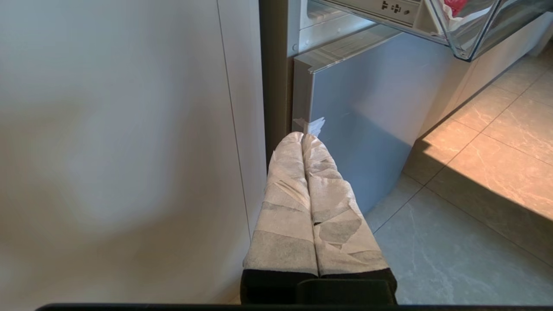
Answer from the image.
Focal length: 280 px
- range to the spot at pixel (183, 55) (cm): 35.8
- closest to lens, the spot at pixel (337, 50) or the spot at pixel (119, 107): spot at pixel (119, 107)
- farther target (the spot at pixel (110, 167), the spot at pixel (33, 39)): spot at pixel (110, 167)
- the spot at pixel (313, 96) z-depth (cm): 45.6
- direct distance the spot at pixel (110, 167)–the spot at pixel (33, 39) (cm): 17.2
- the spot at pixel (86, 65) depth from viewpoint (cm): 29.4
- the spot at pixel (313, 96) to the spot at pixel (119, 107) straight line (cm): 27.5
